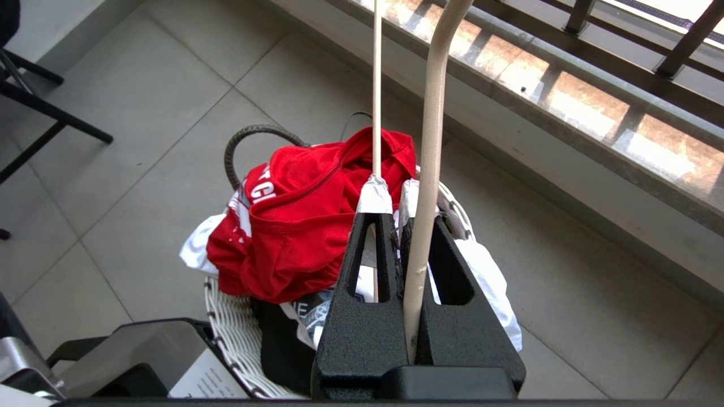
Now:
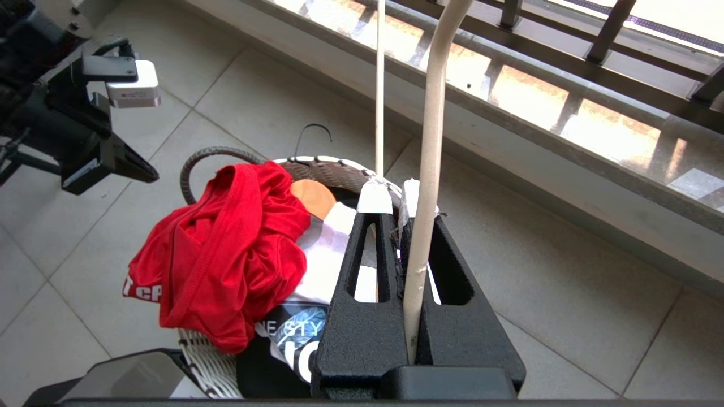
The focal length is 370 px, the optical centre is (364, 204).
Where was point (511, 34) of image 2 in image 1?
[575, 39]
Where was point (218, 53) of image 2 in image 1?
[263, 35]
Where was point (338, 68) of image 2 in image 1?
[385, 59]
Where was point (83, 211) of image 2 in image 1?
[119, 176]
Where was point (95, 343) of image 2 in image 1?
[119, 305]
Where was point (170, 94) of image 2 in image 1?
[212, 70]
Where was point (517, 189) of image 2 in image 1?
[555, 201]
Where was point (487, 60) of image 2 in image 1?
[545, 64]
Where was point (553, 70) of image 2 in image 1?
[615, 81]
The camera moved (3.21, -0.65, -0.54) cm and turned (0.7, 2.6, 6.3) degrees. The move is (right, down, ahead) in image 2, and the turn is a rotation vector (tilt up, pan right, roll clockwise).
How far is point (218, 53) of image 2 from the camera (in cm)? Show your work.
Same point in image 1: (263, 35)
Lens distortion: small
Corrected for the turn = (263, 35) rotated by (-0.7, -2.6, -6.3) degrees = (227, 51)
Shift in x = 227 - 218 = 9 px, too small to triangulate
Estimated depth ≈ 109.1 cm
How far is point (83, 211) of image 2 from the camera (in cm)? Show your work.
Same point in image 1: (119, 176)
Lens distortion: small
Corrected for the turn = (119, 176) rotated by (-0.7, -2.6, -6.3) degrees = (93, 209)
Shift in x = 93 - 83 = 10 px
Pixels from centre = 93 - 364 = -271 px
Depth = (focal length · move right - pixels from centre · move ahead) / shift = (370 · 3.21 - (-271) · (-0.54)) / 10 = (1187.7 - 146.34) / 10 = 1041.36 / 10 = 104.1 cm
